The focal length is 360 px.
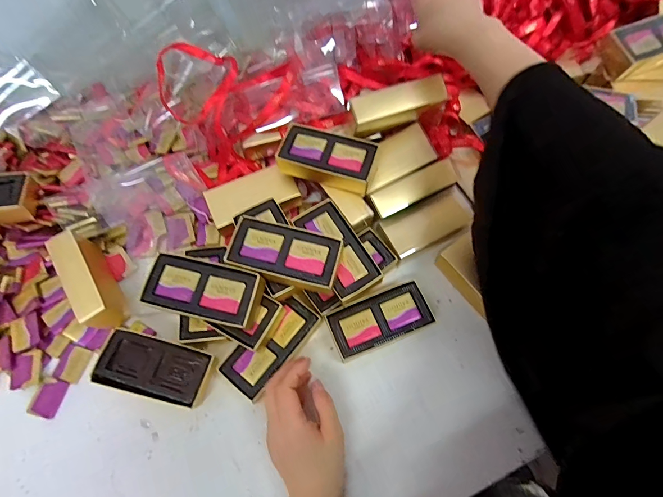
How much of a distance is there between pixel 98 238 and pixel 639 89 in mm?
760

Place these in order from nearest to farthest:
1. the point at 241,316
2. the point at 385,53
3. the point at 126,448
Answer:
the point at 241,316, the point at 126,448, the point at 385,53

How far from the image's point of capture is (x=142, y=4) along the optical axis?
0.49 m

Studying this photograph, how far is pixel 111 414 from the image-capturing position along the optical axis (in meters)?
0.40

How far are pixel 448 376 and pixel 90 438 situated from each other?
405 mm

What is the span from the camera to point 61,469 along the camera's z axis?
379 millimetres

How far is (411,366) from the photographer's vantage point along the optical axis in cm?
41.2

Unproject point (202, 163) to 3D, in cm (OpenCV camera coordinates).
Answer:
(-18.8, -12.3, 51.9)

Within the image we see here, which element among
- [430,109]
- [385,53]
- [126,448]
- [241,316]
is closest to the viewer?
[241,316]

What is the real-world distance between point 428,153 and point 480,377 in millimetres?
273

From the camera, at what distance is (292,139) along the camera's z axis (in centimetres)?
43.2

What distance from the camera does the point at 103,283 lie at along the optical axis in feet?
1.35

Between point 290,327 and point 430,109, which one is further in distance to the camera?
point 430,109

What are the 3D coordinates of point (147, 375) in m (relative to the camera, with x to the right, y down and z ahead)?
(-0.198, 0.137, 0.383)

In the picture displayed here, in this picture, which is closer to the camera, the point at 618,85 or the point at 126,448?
the point at 126,448

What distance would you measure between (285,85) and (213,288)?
25.7cm

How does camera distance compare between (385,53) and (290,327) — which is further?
(385,53)

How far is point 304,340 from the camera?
39.7 centimetres

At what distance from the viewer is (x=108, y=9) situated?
469mm

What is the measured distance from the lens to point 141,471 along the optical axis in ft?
1.24

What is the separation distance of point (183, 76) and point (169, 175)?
0.14 meters

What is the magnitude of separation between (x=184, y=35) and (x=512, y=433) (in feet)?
2.24

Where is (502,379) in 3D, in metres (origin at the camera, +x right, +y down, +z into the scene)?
(0.188, 0.143, 0.391)
